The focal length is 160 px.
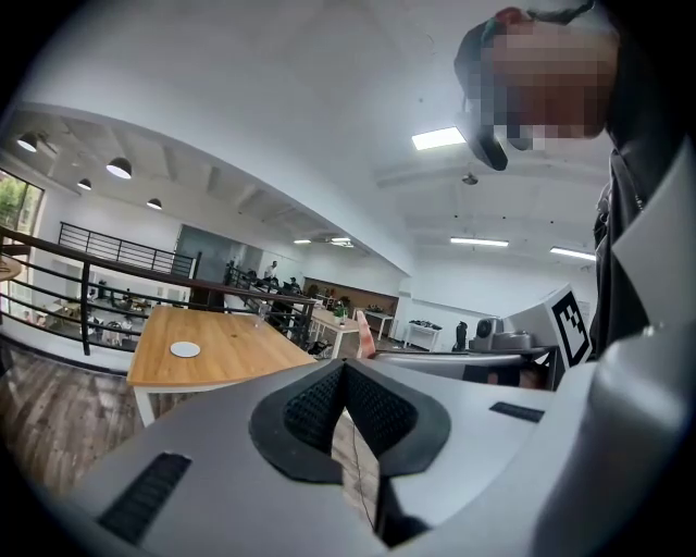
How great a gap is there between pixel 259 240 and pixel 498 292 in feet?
27.045

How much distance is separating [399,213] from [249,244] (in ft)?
18.453

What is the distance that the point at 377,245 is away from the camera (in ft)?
10.138

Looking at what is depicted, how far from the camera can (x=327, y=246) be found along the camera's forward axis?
265.65 inches

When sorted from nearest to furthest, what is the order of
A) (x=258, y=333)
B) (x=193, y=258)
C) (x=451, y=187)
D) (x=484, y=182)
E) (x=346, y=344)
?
(x=258, y=333) → (x=484, y=182) → (x=451, y=187) → (x=346, y=344) → (x=193, y=258)

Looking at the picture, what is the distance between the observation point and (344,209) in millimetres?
2345

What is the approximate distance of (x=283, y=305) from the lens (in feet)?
9.906

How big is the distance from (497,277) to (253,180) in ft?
17.688

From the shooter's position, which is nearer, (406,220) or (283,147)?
(283,147)

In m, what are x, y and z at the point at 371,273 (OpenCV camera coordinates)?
(0.903, -0.195, 5.603)

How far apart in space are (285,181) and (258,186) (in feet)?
1.003

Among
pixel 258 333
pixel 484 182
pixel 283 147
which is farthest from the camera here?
pixel 484 182

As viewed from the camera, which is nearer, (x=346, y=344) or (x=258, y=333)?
(x=258, y=333)

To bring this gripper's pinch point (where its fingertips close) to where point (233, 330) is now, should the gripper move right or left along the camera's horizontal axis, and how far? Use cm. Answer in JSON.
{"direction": "left", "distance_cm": 83.8}

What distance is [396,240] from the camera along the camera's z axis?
3700 mm

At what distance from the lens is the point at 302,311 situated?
2306mm

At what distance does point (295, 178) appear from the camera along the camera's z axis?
1.706 metres

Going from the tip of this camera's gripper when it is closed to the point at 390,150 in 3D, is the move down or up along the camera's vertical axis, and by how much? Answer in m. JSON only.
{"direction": "up", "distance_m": 2.067}

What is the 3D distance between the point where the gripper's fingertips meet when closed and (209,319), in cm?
147.7

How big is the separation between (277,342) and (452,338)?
174.09 inches

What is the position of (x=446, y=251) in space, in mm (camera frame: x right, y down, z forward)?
(2922, -793, 4282)

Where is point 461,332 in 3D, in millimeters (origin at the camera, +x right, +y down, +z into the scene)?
(2630, 1200, 3171)

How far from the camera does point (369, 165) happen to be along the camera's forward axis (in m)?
2.613

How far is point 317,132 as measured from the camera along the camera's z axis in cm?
178.5

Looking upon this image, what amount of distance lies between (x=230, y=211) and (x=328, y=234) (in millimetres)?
3890

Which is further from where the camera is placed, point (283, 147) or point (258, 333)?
point (283, 147)

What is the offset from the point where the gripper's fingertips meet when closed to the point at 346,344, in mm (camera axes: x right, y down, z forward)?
(23, 1531, 3732)
